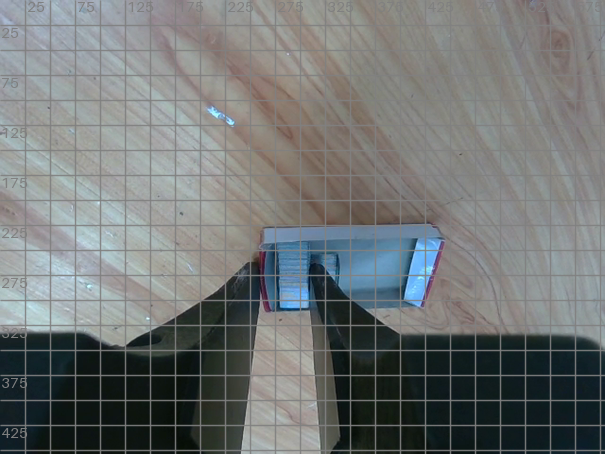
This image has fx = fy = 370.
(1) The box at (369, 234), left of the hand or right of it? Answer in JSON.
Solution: {"estimate": "right"}
